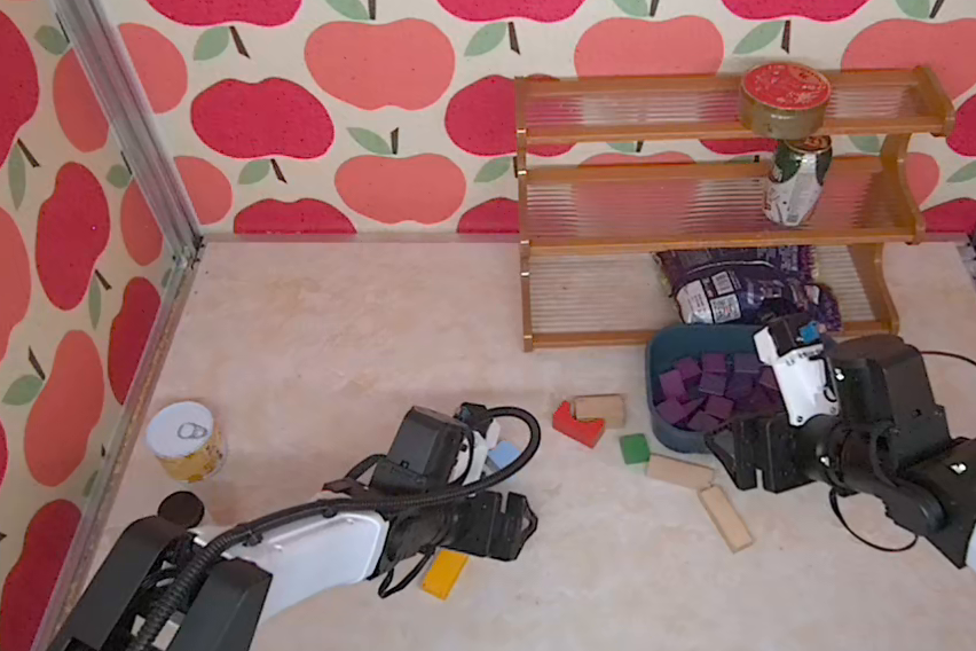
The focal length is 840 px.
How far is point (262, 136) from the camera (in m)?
1.14
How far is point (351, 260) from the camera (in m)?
1.22
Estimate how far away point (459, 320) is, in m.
1.14
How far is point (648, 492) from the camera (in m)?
0.98
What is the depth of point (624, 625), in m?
0.88
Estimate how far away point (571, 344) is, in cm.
112.4
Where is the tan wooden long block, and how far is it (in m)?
(737, 536), 0.935 m
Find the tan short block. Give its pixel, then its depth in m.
(613, 408), 1.028 m
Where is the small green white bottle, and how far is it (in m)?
(796, 171), 0.959 m
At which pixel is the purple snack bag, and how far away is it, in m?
(708, 284), 1.085 m
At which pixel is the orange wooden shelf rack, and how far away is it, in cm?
(647, 201), 121.8 cm
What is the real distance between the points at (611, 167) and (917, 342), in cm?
47.4
